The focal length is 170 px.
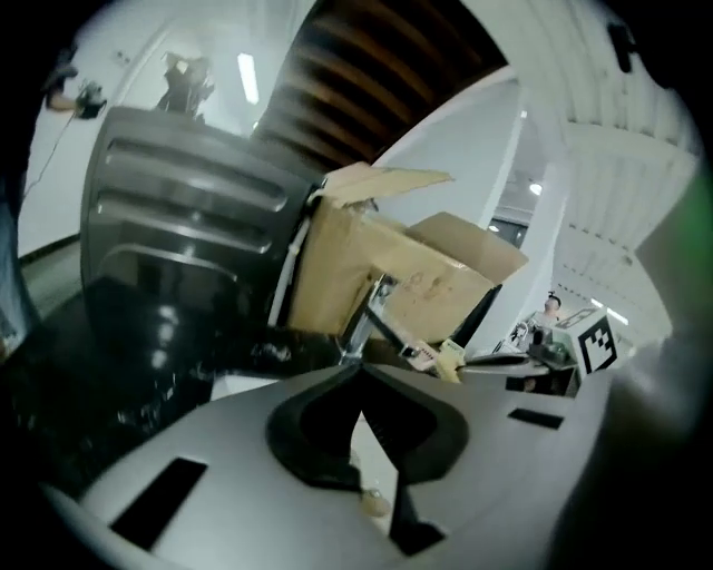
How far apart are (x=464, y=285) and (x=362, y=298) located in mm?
293

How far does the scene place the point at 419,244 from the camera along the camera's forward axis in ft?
1.029

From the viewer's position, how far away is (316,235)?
0.351 metres

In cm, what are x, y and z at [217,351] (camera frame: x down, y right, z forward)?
(9.2, -18.9, 18.2)

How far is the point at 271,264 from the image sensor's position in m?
0.366

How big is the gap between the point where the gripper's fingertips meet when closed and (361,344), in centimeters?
21.1

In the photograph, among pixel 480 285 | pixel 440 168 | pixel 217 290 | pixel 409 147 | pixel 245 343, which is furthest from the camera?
pixel 409 147

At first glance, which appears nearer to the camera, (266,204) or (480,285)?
(266,204)

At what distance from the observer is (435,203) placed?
3.002ft

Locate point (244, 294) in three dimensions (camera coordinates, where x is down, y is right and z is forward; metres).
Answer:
(0.026, -0.268, 0.359)

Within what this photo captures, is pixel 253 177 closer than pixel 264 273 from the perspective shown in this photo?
Yes

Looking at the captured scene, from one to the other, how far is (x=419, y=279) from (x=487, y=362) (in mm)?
208

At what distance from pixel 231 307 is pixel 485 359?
50.9 centimetres

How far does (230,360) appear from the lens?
0.598 feet

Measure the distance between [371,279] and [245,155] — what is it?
334 mm

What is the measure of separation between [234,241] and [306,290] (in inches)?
7.50

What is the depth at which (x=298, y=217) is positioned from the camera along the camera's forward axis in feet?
1.157

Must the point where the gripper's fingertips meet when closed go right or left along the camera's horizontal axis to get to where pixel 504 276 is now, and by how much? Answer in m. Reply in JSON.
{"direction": "right", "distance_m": 0.489}

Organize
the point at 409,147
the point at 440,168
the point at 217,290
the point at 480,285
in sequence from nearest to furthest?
the point at 217,290 < the point at 480,285 < the point at 440,168 < the point at 409,147

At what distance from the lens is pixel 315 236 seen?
0.358 meters

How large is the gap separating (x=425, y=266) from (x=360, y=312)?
16.6cm

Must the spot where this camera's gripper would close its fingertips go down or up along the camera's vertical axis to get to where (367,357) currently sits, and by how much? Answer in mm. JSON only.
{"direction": "down", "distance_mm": 100}

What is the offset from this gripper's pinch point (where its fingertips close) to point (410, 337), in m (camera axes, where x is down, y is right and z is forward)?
(0.019, 0.063, 0.101)

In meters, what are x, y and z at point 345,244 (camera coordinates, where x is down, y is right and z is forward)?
(-0.067, -0.018, 0.281)

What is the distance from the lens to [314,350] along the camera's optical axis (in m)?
0.286

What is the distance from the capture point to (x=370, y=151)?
1510 millimetres

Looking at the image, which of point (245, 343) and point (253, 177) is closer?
point (245, 343)
